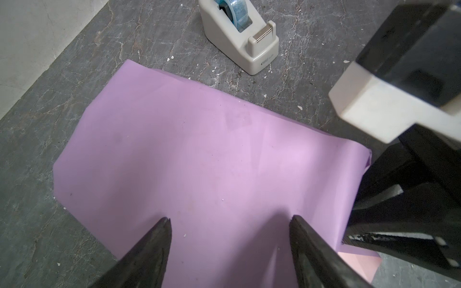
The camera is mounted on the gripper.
[request] Find the gripper displacement, left-right and up-down in the camera view, that aligns it with the tape dispenser seen at 239,42.
a. right 1 in; down 4 in
b. right 1 in; up 4 in
[reply] b
[request] Looking at the gripper, is the paper seen at 199,149 off to its left or its right?
a. left
b. right
[reply] a
[request] Robot self-check: advance 2.8 in in gripper direction; still short of the tape dispenser seen at 239,42?
a. Yes
b. No
[reply] a
